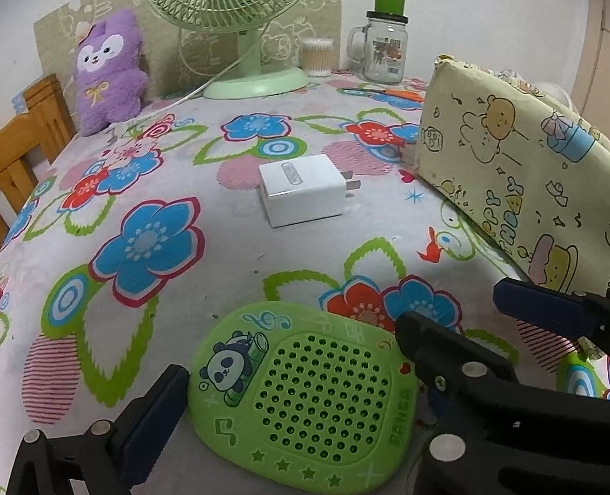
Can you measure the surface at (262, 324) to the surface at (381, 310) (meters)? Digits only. 0.055
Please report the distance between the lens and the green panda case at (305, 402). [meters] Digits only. 0.093
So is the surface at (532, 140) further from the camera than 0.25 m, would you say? no
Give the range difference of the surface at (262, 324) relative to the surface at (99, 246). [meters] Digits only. -0.049
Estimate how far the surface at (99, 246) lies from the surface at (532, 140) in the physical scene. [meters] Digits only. 0.271
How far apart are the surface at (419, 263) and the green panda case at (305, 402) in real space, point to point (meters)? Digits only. 0.097
